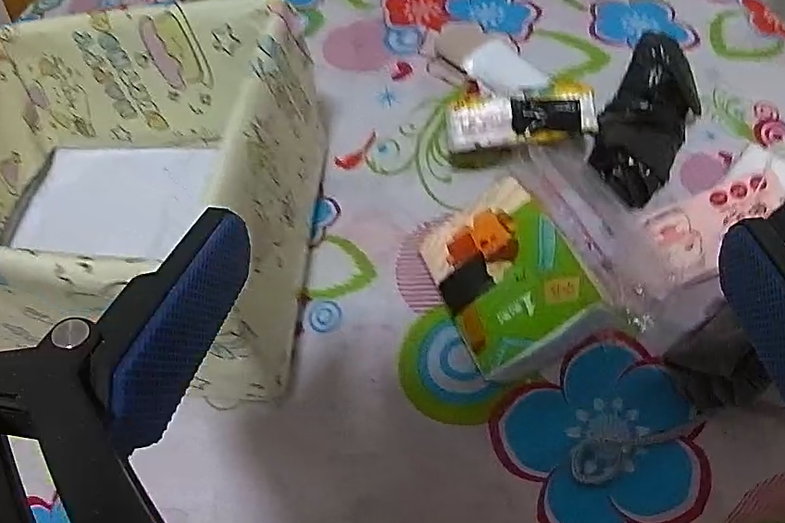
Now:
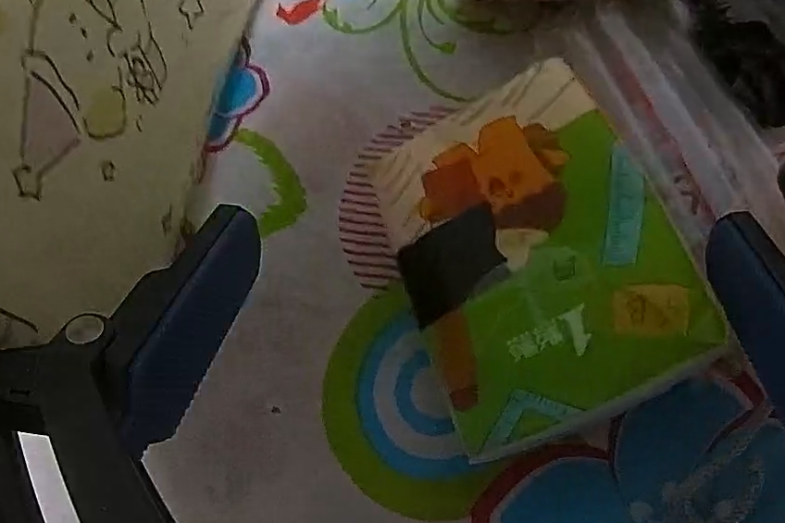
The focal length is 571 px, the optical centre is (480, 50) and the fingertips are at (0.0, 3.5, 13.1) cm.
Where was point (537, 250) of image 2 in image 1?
[507, 270]
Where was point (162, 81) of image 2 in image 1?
[294, 213]
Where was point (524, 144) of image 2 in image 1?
[496, 222]
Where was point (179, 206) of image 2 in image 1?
[301, 281]
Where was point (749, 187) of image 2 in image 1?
[621, 236]
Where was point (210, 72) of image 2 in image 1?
[309, 204]
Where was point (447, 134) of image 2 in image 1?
[457, 222]
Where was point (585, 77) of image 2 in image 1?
[526, 185]
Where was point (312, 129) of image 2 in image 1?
[371, 231]
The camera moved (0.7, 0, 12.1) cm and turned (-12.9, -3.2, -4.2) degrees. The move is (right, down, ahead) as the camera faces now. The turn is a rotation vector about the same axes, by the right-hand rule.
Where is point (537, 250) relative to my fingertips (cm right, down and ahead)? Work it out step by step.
In image 1: (507, 270)
Lens distortion: too large to triangulate
Depth ≈ 10.2 cm
Right of the camera ≈ 1.1 cm
Down from the camera ≈ 3.7 cm
Offset = (right, down, depth) - fingertips = (1.1, 3.7, 10.2) - (0.0, 3.5, 13.1) = (1.1, 0.2, -2.9) cm
Would the fingertips close on that exact spot? maybe
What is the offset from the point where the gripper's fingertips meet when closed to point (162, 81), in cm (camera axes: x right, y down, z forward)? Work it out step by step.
In image 1: (294, 213)
Lens distortion: too large to triangulate
Depth ≈ 12.2 cm
Right of the camera ≈ -7.7 cm
Down from the camera ≈ 0.7 cm
Offset = (right, down, depth) - fingertips = (-7.7, 0.7, 12.2) - (0.0, 3.5, 13.1) = (-7.7, -2.8, -0.9) cm
Would the fingertips close on that exact spot? no
